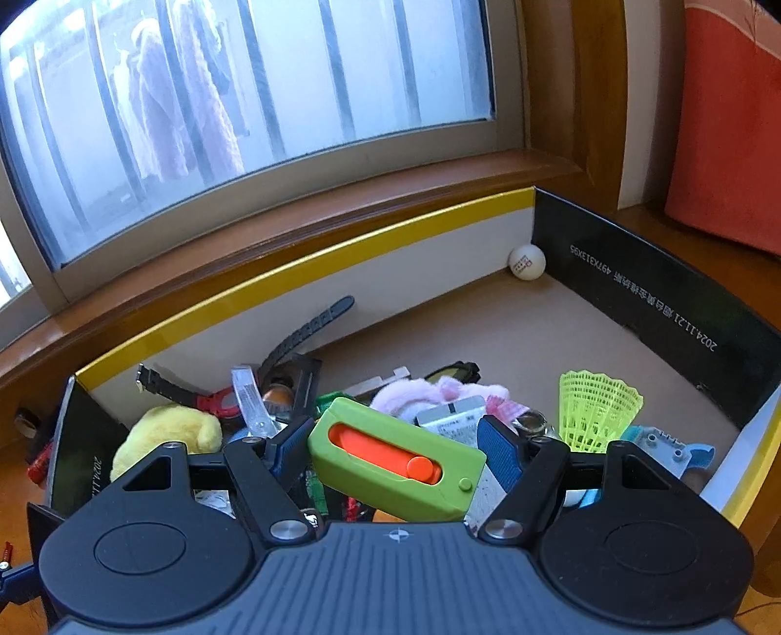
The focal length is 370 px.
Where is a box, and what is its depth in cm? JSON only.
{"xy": [635, 293], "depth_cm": 28.2}
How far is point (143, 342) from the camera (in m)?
0.253
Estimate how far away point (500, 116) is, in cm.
43.5
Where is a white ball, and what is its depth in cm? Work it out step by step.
Location: (526, 263)
Opposite edges: (519, 246), (535, 279)
Span in pixels = sqrt((535 - 519)^2 + (279 - 246)^2) = 37 px
Actual span ≈ 3.9 cm
Distance = focal length * actual span / span in pixels = 370 * 3.9 / 37 = 39.0 cm
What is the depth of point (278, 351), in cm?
28.4
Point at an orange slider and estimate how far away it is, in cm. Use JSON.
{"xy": [396, 457], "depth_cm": 11.9}
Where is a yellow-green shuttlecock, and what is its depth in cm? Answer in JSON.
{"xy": [596, 411], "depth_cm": 20.3}
